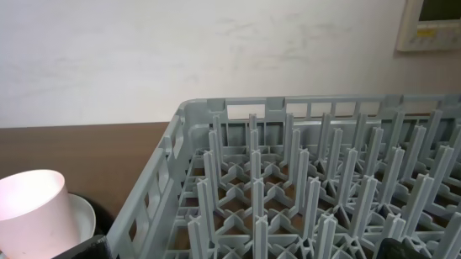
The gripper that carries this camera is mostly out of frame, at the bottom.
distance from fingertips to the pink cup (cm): 23.4
